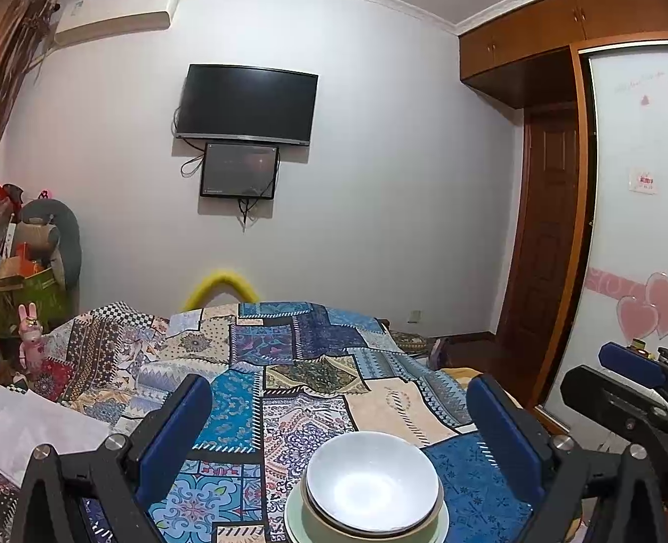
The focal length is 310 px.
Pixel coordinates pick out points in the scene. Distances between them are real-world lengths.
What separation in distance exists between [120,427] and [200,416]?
585mm

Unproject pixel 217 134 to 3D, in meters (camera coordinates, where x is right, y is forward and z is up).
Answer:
(-0.597, 1.393, 0.705)

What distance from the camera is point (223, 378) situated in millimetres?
603

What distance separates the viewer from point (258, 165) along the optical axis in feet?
4.910

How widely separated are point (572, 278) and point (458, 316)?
119.8 cm

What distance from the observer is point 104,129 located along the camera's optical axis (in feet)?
4.030

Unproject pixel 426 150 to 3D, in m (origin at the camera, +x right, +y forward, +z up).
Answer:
(0.599, 1.859, 0.802)

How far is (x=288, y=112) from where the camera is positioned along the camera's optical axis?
58.49 inches

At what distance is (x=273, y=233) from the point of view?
5.491ft

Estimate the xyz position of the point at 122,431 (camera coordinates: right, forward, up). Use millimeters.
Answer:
(-425, 446, -309)

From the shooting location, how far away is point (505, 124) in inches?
80.24

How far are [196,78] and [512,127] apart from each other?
7.712 feet

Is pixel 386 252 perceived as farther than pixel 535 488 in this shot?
Yes

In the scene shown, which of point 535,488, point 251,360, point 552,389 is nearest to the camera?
point 535,488

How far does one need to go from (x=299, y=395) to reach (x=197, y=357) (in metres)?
0.331

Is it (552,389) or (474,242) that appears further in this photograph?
(474,242)

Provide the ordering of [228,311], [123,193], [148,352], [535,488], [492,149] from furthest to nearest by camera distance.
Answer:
[492,149] → [123,193] → [228,311] → [148,352] → [535,488]

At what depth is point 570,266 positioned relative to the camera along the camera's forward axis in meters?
1.129

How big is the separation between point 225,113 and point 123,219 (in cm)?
78.1

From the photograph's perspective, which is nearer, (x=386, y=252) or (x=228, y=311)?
(x=228, y=311)

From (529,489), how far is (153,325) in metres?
1.109

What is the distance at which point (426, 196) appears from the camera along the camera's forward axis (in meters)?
1.928

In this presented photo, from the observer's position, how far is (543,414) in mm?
1182
